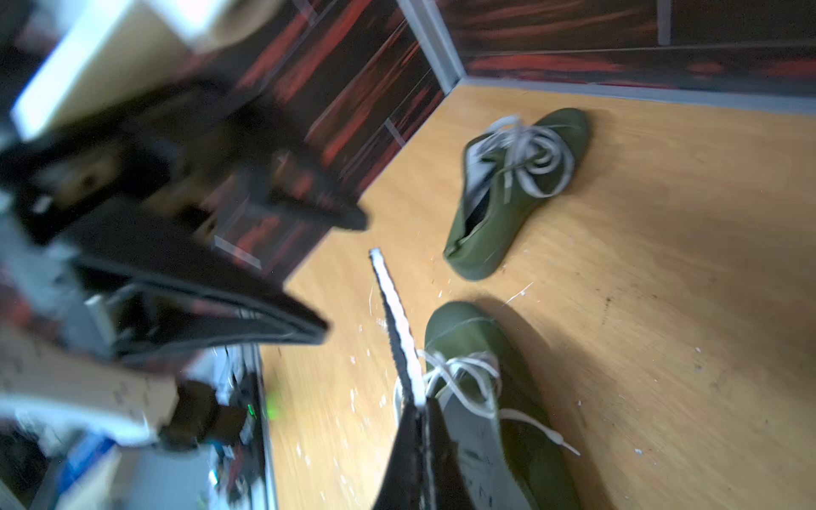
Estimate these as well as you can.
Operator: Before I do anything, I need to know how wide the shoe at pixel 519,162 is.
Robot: 11.6 centimetres
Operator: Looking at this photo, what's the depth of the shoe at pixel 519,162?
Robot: 32.5 centimetres
